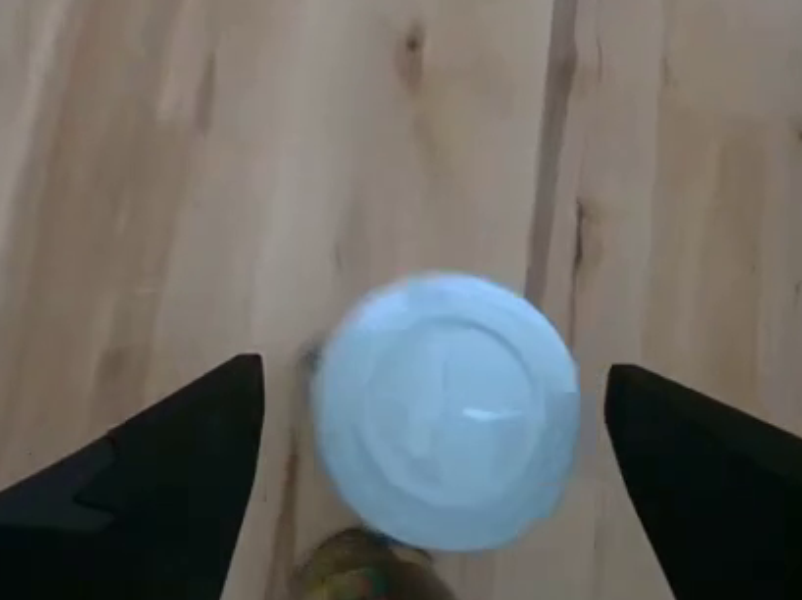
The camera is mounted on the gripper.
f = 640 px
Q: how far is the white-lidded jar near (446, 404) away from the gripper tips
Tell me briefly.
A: Distance from the claw tips to the white-lidded jar near (446, 404) is estimated at 0.7 centimetres.
